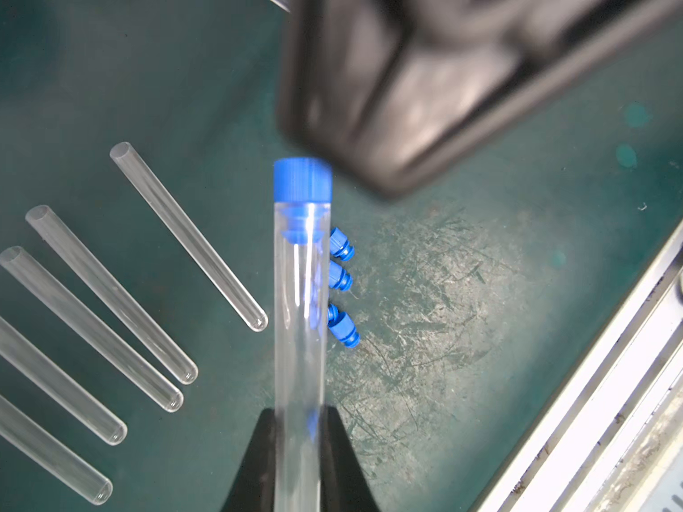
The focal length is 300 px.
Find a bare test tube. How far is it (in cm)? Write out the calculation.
Position in the image: (44, 220)
Edges: (33, 208), (193, 380)
Apparent span = sqrt((193 - 33)^2 + (380 - 208)^2) = 235 px
Physical span ≈ 15.5 cm
Depth = focal length * physical span / apparent span = 300 * 15.5 / 235 = 19.8 cm
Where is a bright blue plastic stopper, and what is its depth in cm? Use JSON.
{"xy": [340, 244], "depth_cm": 19.8}
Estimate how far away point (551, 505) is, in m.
0.211
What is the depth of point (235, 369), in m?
0.206
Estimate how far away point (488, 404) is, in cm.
21.1
